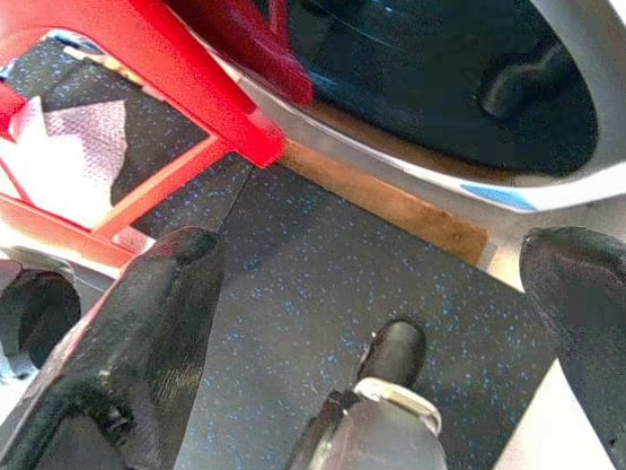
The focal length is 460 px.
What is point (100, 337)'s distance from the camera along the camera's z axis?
0.198ft

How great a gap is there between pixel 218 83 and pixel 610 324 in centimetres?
43.1

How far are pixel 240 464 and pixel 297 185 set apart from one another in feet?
1.310

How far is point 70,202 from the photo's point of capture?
0.697 m

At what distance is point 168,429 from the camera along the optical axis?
0.230 feet

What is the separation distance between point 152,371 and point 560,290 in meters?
0.075

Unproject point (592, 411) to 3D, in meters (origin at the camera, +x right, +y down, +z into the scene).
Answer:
(0.049, 0.031, 0.081)

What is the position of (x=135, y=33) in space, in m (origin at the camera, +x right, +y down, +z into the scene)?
(-0.130, -0.148, 0.328)

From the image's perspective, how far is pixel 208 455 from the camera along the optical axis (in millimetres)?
645

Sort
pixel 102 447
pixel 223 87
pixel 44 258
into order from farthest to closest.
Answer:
pixel 223 87 > pixel 44 258 > pixel 102 447

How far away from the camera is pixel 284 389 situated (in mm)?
635

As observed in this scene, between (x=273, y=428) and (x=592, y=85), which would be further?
(x=273, y=428)

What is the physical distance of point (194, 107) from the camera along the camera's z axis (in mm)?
446

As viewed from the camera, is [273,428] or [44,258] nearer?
[44,258]

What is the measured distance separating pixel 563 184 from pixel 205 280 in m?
0.352

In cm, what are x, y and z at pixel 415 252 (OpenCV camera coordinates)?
(14.0, 2.3, 62.4)

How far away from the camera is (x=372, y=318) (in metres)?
0.625

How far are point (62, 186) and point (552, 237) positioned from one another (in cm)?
75.2

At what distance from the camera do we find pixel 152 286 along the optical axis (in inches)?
2.71

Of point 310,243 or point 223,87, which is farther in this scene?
point 310,243

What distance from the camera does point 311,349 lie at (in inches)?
24.94

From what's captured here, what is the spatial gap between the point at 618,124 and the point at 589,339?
208mm

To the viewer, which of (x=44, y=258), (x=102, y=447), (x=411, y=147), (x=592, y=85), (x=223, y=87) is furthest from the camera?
(x=411, y=147)
